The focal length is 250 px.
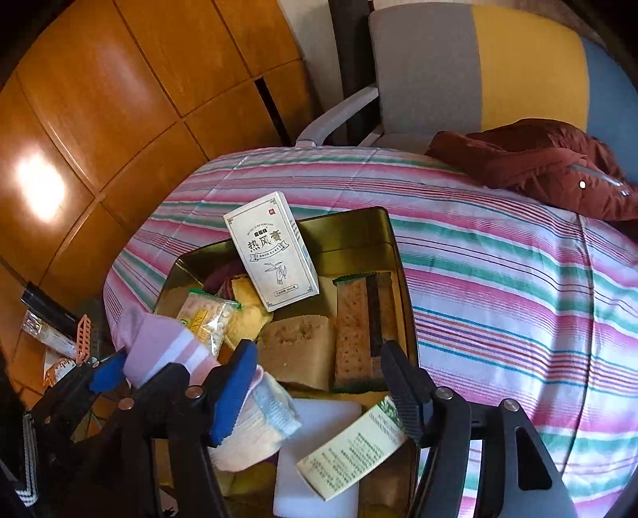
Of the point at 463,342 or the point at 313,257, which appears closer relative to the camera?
the point at 463,342

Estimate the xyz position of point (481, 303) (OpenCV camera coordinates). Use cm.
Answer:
(14.6, 2.1, 18.3)

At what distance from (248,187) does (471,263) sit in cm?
39.9

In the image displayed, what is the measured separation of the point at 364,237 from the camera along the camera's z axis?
246 mm

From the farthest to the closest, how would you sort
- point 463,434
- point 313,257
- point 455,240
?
point 313,257 → point 455,240 → point 463,434

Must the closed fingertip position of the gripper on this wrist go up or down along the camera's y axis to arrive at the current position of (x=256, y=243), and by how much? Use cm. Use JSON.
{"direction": "up", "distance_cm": 6.7}

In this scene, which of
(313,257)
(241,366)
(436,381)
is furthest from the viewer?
(313,257)

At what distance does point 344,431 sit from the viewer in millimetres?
121

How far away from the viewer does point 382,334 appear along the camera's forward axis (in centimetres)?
18.2

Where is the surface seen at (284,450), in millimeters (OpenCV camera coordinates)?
(-23, 117, 137)

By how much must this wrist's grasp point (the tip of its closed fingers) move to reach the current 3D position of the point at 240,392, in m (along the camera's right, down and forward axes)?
(-0.033, 0.010, -0.038)

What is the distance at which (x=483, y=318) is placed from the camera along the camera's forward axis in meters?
0.176

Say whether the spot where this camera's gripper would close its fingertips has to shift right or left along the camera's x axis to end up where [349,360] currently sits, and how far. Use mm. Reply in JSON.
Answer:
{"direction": "right", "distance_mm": 23}

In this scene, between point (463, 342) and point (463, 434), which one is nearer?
point (463, 434)

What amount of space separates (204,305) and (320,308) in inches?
4.24

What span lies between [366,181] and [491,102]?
0.621m

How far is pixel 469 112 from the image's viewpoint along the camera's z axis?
1.741ft

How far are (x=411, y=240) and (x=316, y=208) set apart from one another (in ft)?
0.469

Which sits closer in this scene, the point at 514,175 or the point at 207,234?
the point at 514,175

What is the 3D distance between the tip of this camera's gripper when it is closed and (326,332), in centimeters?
6.0

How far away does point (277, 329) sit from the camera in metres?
0.207

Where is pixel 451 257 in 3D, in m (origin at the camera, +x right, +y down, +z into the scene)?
(0.133, -0.022, 0.218)

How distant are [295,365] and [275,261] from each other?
8.7 cm

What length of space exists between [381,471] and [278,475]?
7.3 cm

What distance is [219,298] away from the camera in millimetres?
206

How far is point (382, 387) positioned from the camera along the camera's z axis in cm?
16.9

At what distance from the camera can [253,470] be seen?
163mm
